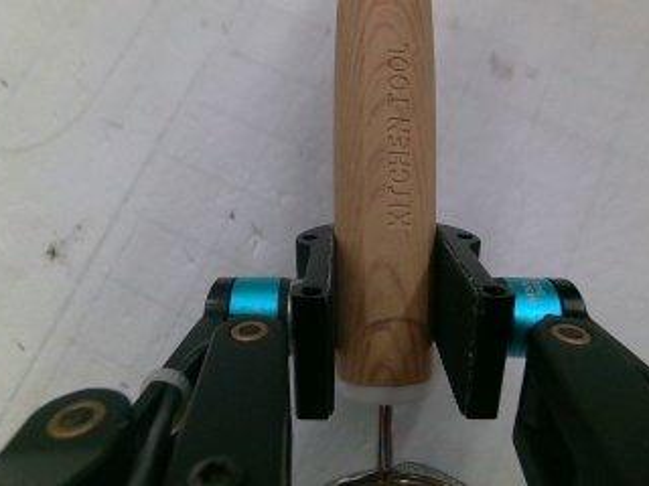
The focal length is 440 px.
Q: I'd like to know which is nearer the camera: the spot at (568,177) or the spot at (435,322).
1) the spot at (568,177) 2) the spot at (435,322)
A: 2
Q: camera to the spot at (359,39) distance pls
1) 0.15 meters 2) 0.26 meters 3) 0.09 meters 4) 0.45 meters
A: 3
Q: How far back from the lens is the spot at (473,320)?
1) 0.21 meters 2) 0.07 meters 3) 0.12 meters
A: 2
Q: The spot at (307,57) — depth?
1) 0.04 meters 2) 0.27 meters 3) 0.07 meters 4) 0.14 meters
A: 4
Q: How far off is the spot at (568,177) from the spot at (435,322)?
1) 0.22 meters 2) 0.13 meters 3) 0.08 meters
A: 3
Q: distance from camera to the spot at (566,37)?
1) 0.07 meters 2) 0.14 meters
A: 2
Q: What's the range from the camera to the spot at (71,367)?
1) 0.07 meters 2) 0.13 meters 3) 0.24 meters 4) 0.46 meters
A: 2
Q: Distance between the spot at (473,320) and the spot at (359,39) please
1) 0.06 meters 2) 0.16 meters 3) 0.12 meters 4) 0.08 meters
A: 1
